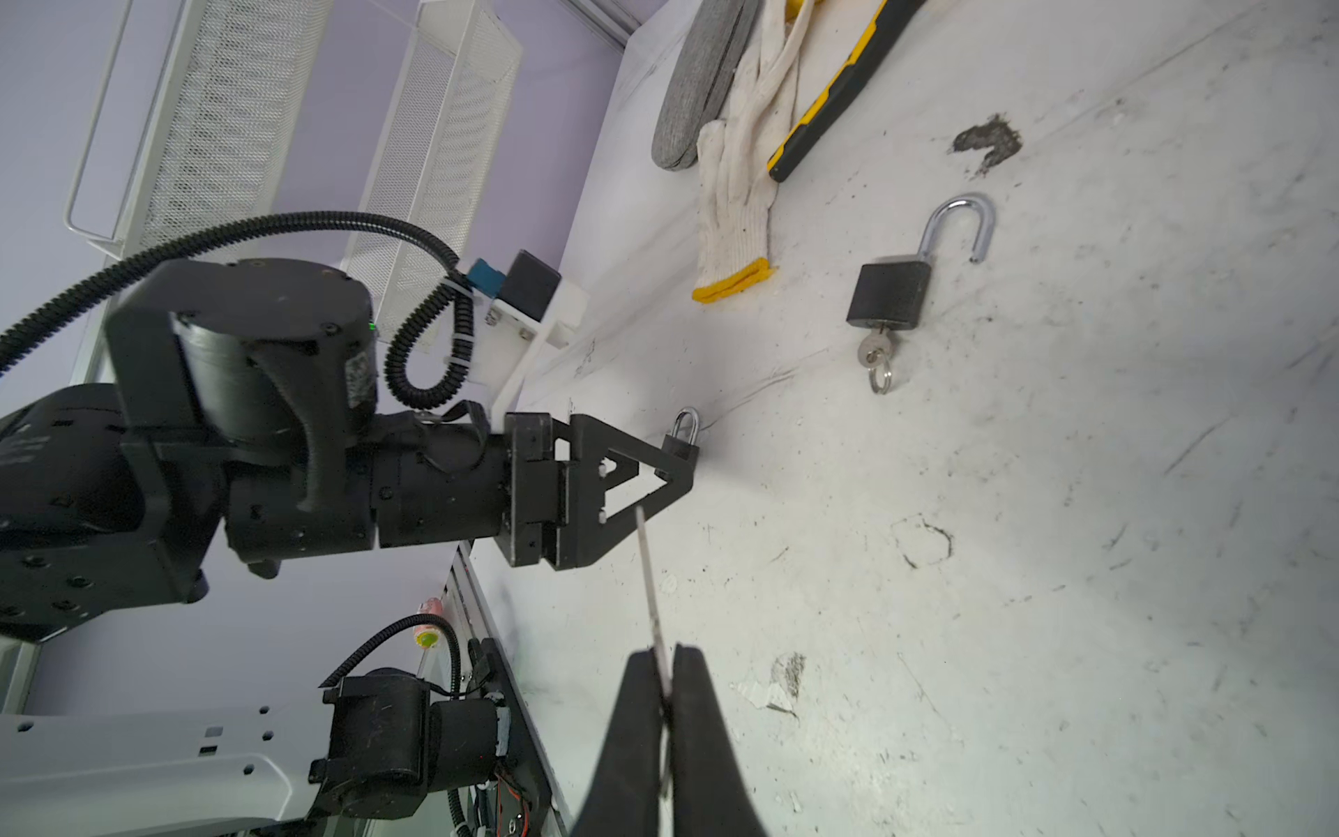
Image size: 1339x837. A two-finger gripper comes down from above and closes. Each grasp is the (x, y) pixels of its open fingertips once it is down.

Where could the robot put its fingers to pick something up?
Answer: [[829, 318], [957, 328]]

